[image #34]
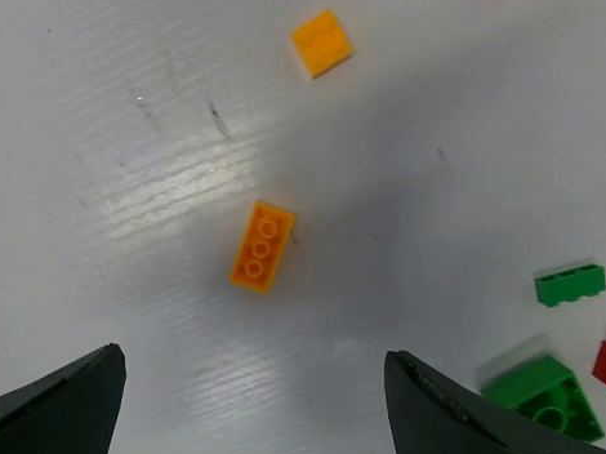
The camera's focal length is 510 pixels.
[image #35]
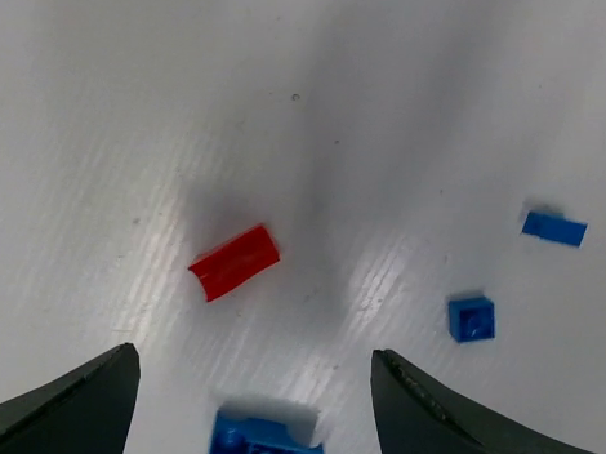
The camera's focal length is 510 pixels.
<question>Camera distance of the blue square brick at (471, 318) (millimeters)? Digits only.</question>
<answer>203</answer>
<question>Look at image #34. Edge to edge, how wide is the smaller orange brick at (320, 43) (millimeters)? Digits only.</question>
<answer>17</answer>
